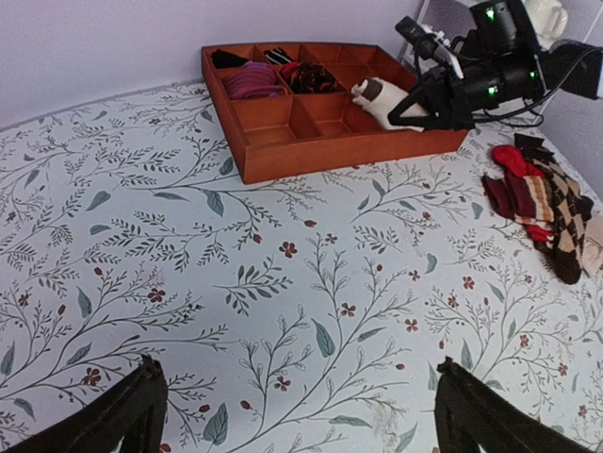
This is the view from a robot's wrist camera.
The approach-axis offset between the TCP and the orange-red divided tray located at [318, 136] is 31 cm.
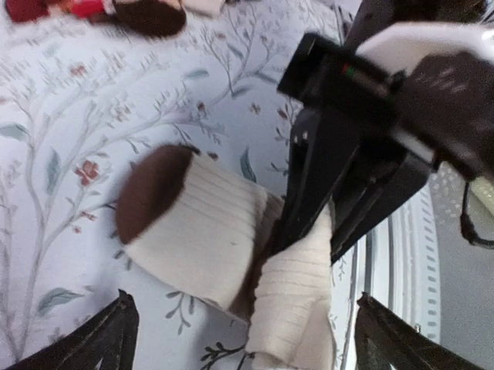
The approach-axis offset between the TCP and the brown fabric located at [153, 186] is 5 cm.
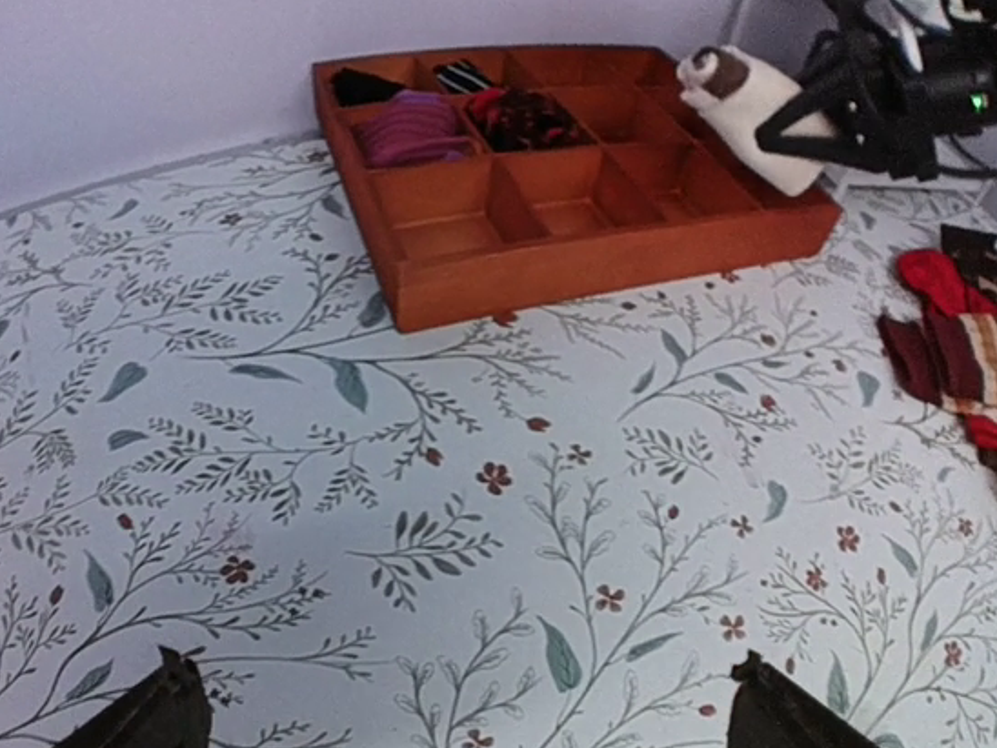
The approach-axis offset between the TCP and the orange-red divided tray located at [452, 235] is 34 cm.
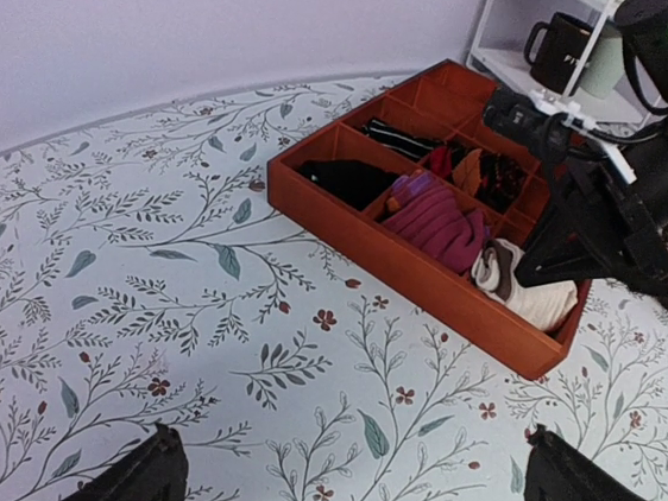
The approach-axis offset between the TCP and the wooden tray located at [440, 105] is 43 cm.
